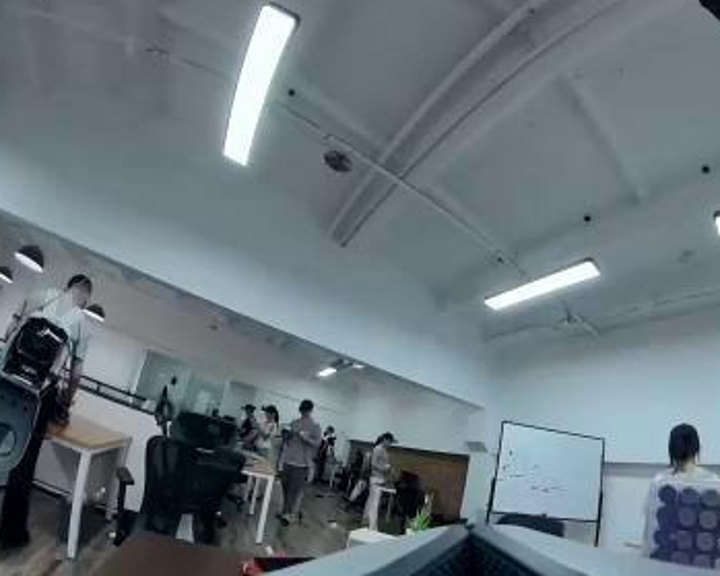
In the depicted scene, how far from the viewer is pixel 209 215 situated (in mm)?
3338

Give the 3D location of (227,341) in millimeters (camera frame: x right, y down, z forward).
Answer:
(-2348, 850, 5578)

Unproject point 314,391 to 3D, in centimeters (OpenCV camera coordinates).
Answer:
(-88.8, 183.8, 563.7)

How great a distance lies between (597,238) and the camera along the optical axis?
232.6cm

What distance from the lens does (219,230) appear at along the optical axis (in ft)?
10.943

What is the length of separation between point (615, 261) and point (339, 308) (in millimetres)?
2911

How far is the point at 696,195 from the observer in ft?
5.097

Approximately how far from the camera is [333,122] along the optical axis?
271.2 cm

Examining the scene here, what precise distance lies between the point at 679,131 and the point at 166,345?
6.884 m

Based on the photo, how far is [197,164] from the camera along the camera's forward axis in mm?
3423

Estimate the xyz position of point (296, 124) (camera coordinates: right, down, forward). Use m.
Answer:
(-0.596, -1.426, 2.827)

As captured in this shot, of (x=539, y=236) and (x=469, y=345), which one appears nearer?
(x=539, y=236)

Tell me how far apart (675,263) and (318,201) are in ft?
12.029

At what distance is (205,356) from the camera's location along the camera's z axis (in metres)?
5.377

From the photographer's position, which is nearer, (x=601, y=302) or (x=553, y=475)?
(x=553, y=475)

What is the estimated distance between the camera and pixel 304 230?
370.7 centimetres

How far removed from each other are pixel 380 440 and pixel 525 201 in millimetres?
3827

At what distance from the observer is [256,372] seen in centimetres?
553.9

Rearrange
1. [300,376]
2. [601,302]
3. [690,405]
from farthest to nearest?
1. [300,376]
2. [601,302]
3. [690,405]

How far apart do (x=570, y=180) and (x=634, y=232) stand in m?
0.730

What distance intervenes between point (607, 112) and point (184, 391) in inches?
253.56

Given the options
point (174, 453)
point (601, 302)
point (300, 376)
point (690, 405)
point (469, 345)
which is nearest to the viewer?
point (174, 453)

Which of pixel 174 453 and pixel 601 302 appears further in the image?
pixel 601 302
